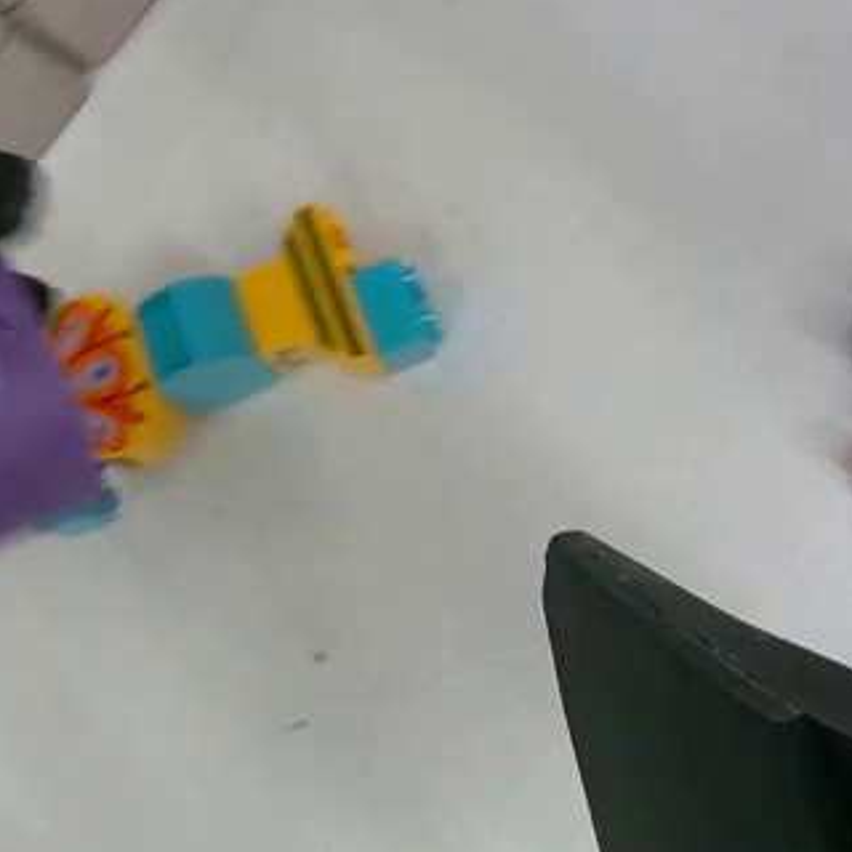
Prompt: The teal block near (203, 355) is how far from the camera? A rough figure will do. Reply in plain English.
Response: 14 inches, roughly.

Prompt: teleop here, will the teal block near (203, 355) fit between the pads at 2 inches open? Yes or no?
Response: yes

